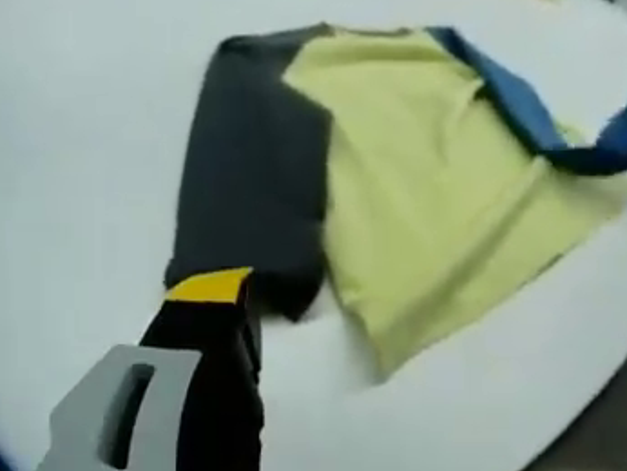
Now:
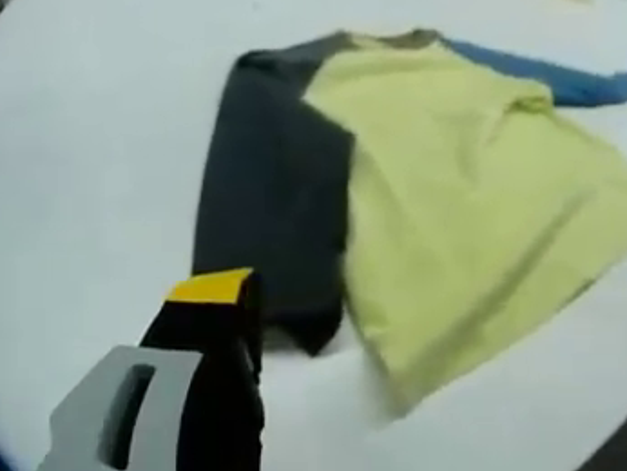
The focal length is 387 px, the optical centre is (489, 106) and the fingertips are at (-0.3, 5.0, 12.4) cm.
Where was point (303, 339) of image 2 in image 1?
[284, 308]
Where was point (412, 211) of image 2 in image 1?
[387, 185]
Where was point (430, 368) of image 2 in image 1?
[408, 333]
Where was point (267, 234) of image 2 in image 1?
[248, 207]
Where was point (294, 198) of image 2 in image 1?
[274, 172]
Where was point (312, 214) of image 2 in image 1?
[292, 187]
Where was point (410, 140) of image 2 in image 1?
[385, 121]
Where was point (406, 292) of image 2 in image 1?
[383, 260]
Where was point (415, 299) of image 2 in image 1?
[392, 267]
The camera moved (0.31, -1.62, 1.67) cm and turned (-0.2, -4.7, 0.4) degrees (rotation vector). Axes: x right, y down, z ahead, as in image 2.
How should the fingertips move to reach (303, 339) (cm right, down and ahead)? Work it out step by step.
Match in image 1: (284, 308)
Lens distortion: too large to triangulate
Depth ≈ 16.5 cm
Right of the camera ≈ -10.2 cm
Down from the camera ≈ 12.8 cm
From the fingertips = (right, down, depth) - fingertips = (-10.2, 12.8, 16.5) - (-0.3, 5.0, 12.4) = (-9.9, 7.8, 4.1) cm
Would closing now pinch that exact spot? no
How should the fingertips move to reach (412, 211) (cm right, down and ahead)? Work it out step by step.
Match in image 1: (387, 185)
Lens distortion: small
Corrected for the turn = (387, 185) rotated by (0.2, 4.7, -0.4) degrees = (421, 183)
Parallax in y = 183 - 211 = -28 px
Pixels from centre = 183 - 106 = 77 px
Depth = (focal length × move down - pixels from centre × move ahead) / parallax = (387 × (-1.62) - 77 × 1.67) / (-28) = (-626.94 - 128.59) / (-28) = -755.53 / (-28) = 27.0 cm
Right of the camera ≈ -5.6 cm
Down from the camera ≈ 7.6 cm
From the fingertips = (right, down, depth) - fingertips = (-5.6, 7.6, 27.0) - (-0.3, 5.0, 12.4) = (-5.3, 2.6, 14.6) cm
Would closing now pinch that exact spot? no
